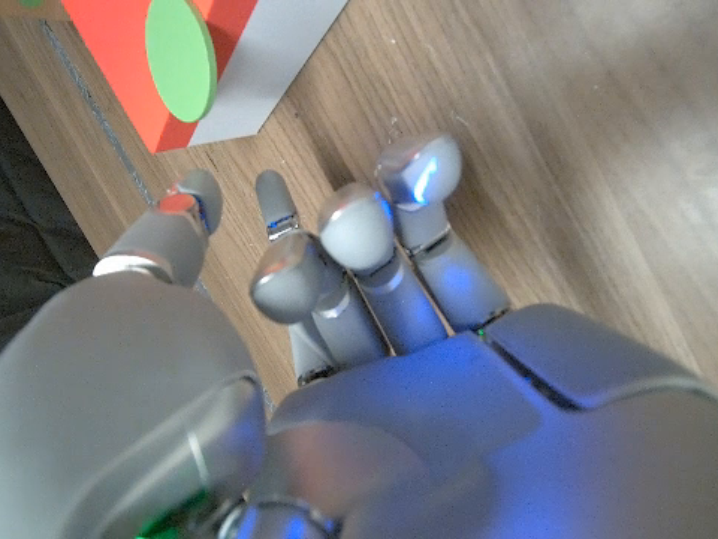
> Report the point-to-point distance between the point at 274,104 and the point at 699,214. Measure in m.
0.22 m
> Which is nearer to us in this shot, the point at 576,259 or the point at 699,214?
the point at 699,214
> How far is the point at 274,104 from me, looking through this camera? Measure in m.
0.22 m
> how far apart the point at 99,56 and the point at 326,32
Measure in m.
0.13 m
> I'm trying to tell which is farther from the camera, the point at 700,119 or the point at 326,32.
the point at 326,32
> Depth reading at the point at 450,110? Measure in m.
0.17 m
